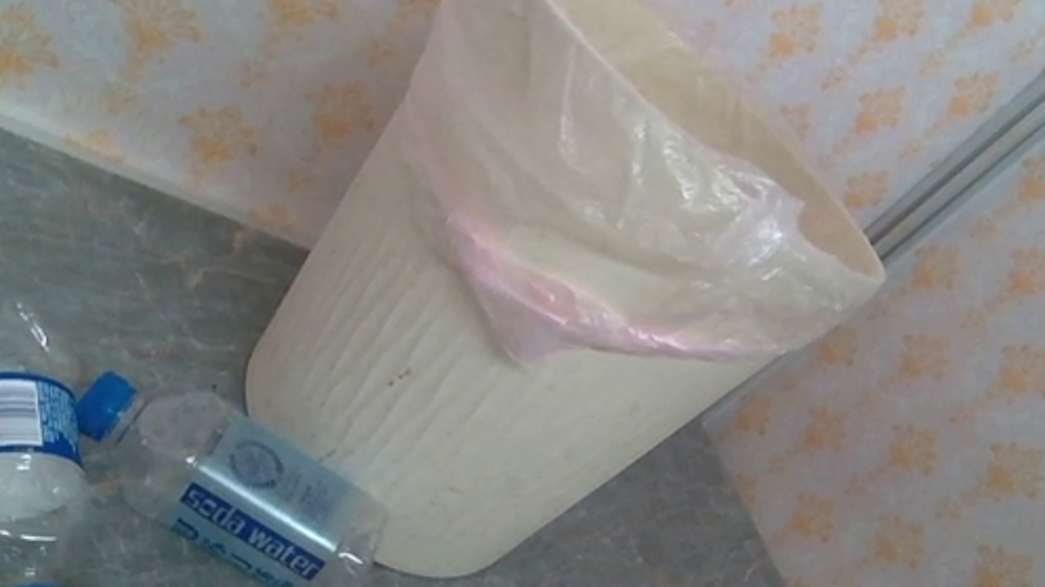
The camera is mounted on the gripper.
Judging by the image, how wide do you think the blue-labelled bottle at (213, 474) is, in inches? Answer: 2.6 inches
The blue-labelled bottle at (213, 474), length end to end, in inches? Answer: 6.3 inches
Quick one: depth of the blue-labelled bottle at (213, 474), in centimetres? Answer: 38.9 centimetres
